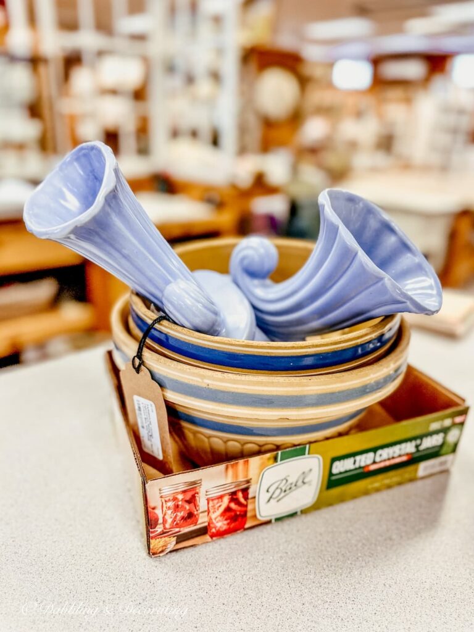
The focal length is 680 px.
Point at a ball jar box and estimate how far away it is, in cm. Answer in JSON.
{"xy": [293, 471], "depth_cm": 56.7}
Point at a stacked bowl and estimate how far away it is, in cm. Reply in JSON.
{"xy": [261, 372], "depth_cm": 53.6}
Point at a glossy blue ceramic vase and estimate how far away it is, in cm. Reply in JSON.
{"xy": [129, 242], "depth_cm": 54.7}
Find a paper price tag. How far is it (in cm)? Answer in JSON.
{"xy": [148, 416], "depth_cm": 56.5}
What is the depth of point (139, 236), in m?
0.550
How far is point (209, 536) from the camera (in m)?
0.569
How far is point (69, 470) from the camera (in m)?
0.647
